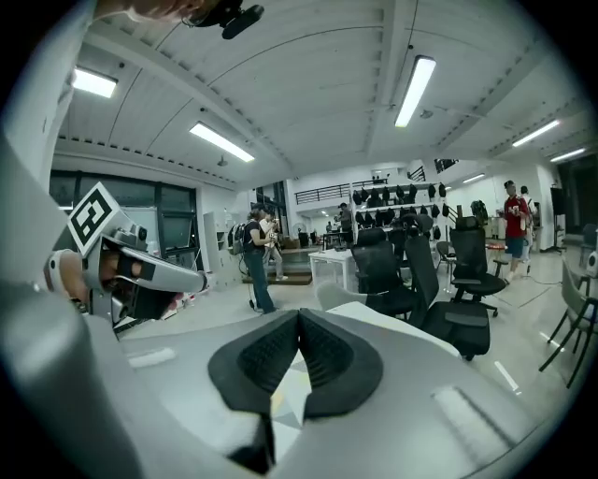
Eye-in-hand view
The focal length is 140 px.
Looking at this photo, what's the depth of the surface at (201, 154)?
(1) 108 cm
(2) 437 cm
(3) 217 cm
=> (3)
Compute the depth of the surface at (211, 311) in camera coordinates.
(1) 413 cm
(2) 840 cm
(3) 203 cm
=> (3)
What depth would a depth sensor at the camera report for the surface at (303, 116)?
(1) 174 cm
(2) 712 cm
(3) 352 cm
(4) 86 cm
=> (1)
